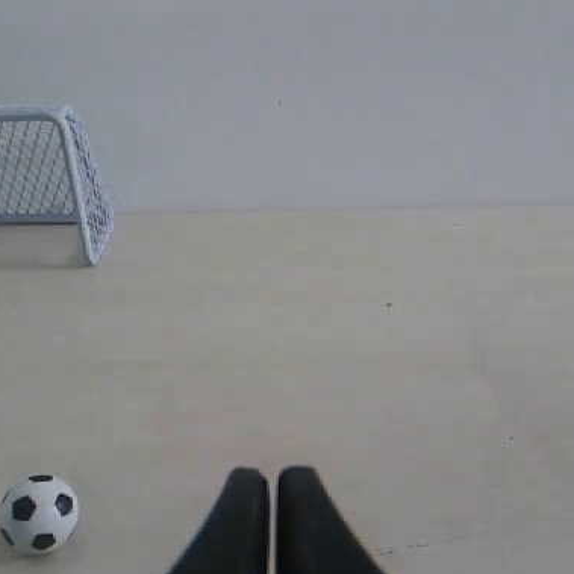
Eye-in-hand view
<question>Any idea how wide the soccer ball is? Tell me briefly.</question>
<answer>The breadth of the soccer ball is about 3.4 centimeters.</answer>
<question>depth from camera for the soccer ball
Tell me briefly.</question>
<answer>The soccer ball appears at a camera distance of 33.8 centimeters.</answer>
